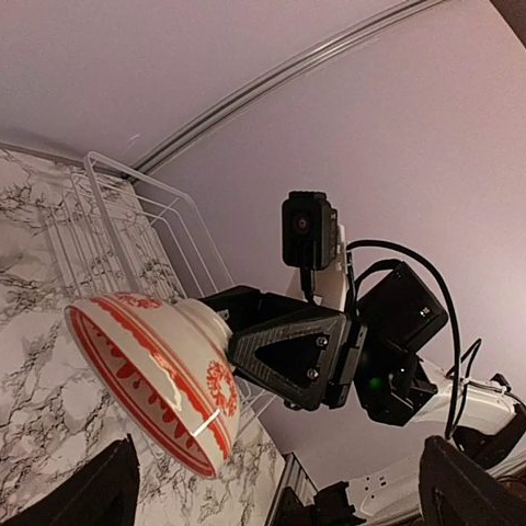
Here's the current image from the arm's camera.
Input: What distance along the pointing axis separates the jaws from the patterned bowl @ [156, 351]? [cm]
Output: 5.0 centimetres
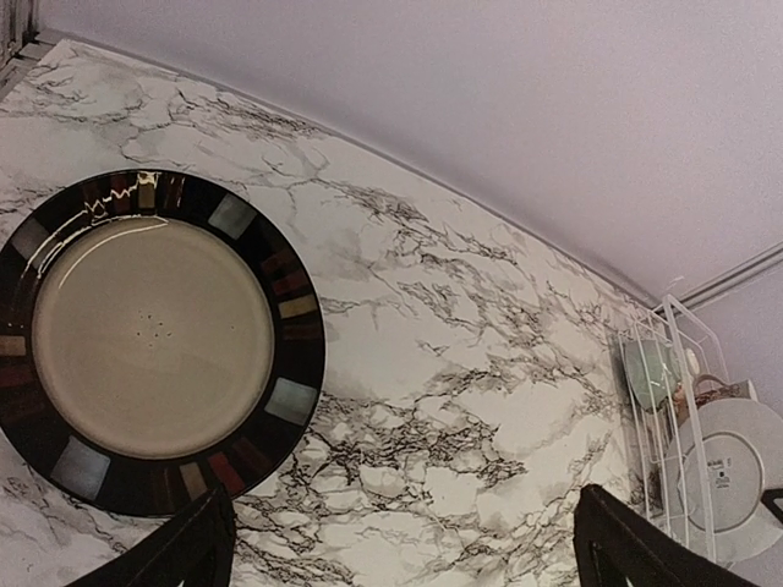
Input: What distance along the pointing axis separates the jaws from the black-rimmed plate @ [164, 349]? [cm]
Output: 12.9 centimetres
